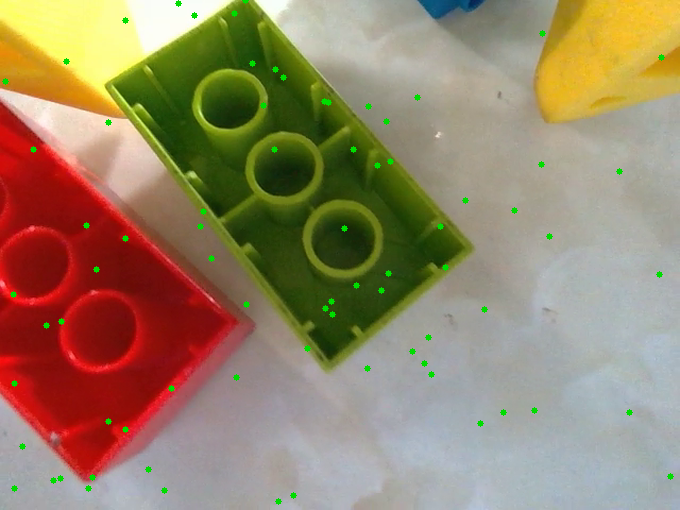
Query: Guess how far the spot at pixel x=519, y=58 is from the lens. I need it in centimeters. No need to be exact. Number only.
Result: 10
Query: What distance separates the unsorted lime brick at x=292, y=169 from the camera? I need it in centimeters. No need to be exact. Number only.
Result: 8
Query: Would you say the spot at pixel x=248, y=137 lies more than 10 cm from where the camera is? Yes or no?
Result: No.
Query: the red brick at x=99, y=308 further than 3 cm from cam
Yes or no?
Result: Yes.
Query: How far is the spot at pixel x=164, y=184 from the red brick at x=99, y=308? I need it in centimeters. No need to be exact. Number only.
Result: 4
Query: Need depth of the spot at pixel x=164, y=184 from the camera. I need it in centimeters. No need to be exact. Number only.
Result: 9
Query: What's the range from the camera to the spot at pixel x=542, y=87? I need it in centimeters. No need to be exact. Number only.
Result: 9
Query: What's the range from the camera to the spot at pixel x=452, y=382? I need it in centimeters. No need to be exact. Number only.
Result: 9
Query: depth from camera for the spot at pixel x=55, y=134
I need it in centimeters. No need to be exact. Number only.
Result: 10
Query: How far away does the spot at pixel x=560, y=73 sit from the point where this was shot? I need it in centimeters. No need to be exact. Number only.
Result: 8
